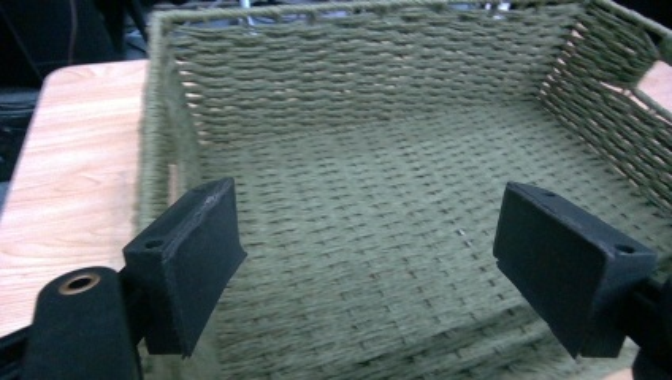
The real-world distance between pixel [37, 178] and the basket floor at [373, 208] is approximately 27.6 cm.
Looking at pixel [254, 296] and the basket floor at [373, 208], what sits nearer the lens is pixel [254, 296].
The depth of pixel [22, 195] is 26.7 cm.
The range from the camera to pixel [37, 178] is 27.9 cm.
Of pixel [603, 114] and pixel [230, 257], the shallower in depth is pixel [230, 257].
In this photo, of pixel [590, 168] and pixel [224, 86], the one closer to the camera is pixel [224, 86].
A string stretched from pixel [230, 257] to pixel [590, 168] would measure 35.9 cm.
